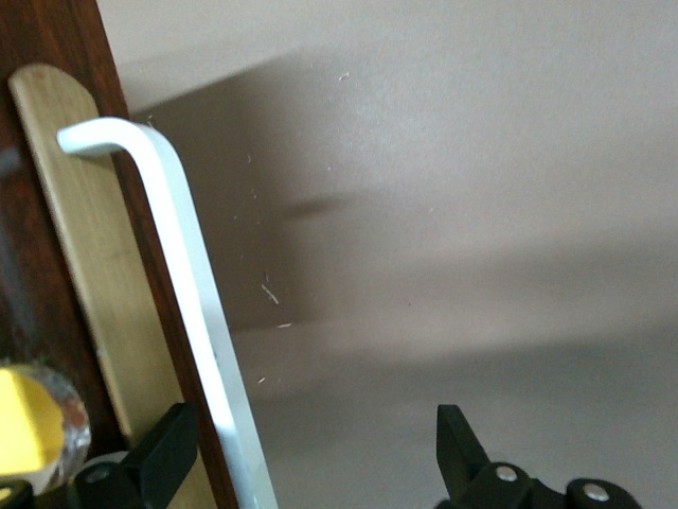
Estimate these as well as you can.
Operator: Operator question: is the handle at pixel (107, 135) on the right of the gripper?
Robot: No.
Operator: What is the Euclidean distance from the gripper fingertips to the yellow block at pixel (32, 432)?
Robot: Approx. 0.093 m.
